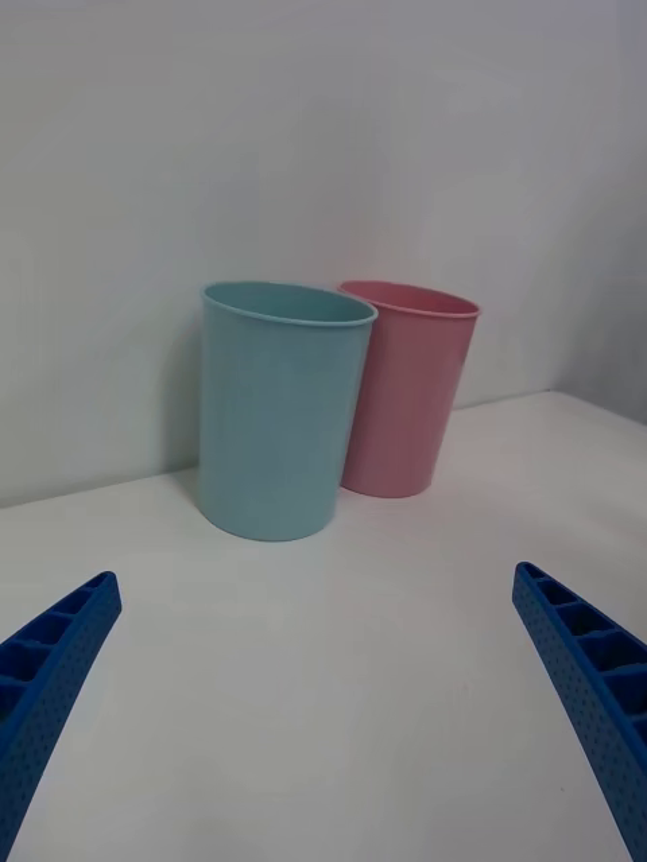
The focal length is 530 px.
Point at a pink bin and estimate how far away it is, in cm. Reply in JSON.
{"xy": [405, 385], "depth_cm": 55.6}
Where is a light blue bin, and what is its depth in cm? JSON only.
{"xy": [282, 404], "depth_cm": 44.7}
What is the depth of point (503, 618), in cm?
44.9
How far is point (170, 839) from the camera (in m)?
0.27
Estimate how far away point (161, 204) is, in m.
0.49
